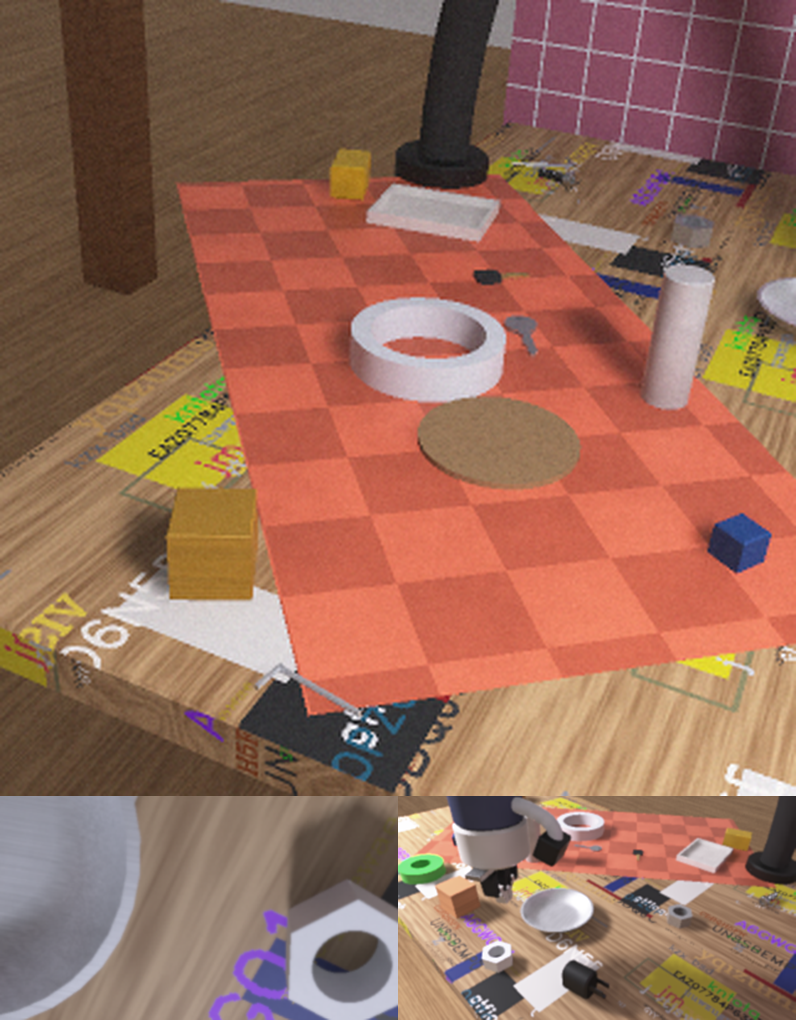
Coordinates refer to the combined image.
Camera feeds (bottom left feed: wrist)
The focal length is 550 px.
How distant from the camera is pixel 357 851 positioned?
0.142 m

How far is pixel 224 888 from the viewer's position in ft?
0.491

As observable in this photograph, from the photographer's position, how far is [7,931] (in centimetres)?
15.5

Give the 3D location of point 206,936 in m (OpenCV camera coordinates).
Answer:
(0.002, 0.008, 0.155)

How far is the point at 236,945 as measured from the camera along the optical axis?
0.155m

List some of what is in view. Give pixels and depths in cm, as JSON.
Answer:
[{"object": "nut", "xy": [364, 982], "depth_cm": 14.6}]

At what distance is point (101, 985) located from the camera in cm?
16.3

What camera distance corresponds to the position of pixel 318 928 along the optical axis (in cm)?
13.3

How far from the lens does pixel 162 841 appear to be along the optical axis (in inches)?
5.77

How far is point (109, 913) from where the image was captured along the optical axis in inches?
5.40
